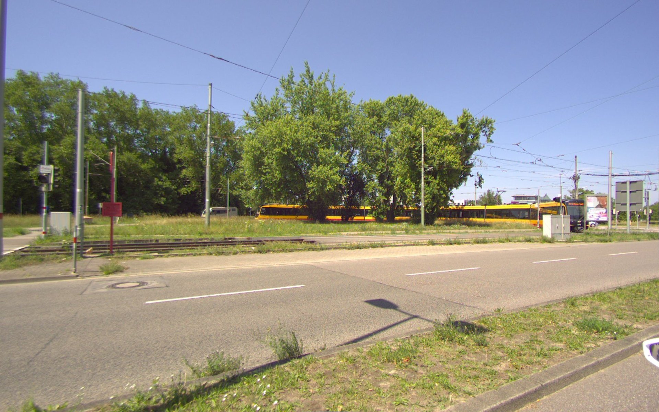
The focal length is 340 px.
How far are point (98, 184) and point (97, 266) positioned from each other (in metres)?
61.6

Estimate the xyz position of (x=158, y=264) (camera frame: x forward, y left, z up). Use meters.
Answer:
(9.54, 4.89, -1.51)

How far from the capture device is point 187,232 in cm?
1927

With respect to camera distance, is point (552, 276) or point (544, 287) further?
point (552, 276)

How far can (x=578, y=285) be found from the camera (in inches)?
286

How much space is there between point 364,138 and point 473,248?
123 feet

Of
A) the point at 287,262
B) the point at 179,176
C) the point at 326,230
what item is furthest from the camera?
the point at 179,176

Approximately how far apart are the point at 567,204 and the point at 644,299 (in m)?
39.9

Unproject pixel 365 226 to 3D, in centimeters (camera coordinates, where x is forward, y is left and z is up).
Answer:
(2951, -293, -153)

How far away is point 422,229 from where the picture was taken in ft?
92.0

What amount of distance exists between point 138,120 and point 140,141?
4.48 m

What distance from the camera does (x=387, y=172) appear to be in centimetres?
4702

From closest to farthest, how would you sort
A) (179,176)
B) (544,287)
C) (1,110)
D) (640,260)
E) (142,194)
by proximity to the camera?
(544,287), (640,260), (1,110), (142,194), (179,176)

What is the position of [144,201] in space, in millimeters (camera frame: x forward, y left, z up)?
(64273, 35706, 1278)

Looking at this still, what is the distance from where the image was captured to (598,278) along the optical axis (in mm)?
8023

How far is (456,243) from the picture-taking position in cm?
1761

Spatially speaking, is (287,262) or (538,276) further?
(287,262)

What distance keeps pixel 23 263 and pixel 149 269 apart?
314 cm

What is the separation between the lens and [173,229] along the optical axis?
22150 mm

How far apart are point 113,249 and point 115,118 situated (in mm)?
61208

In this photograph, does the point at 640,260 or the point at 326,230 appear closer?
the point at 640,260

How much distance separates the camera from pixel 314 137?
41.9m

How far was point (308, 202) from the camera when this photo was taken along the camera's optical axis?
4886cm
